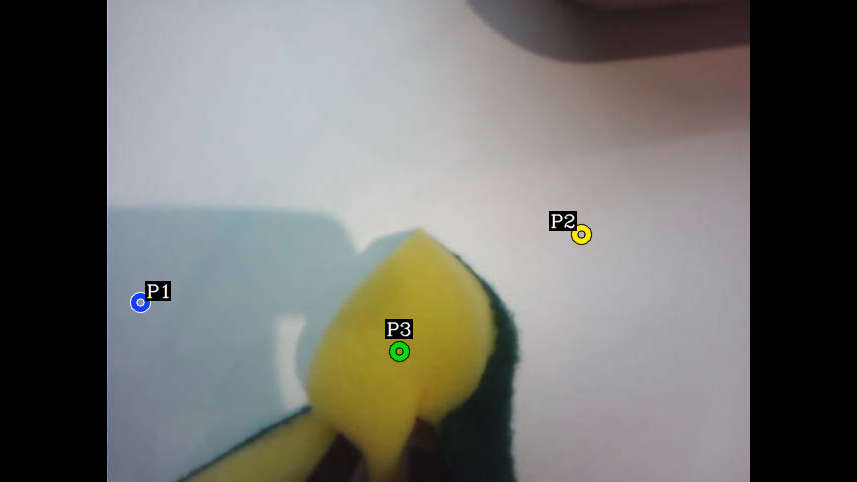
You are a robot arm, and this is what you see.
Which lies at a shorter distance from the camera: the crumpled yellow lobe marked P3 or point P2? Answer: The crumpled yellow lobe marked P3
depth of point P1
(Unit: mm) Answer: 96 millimeters
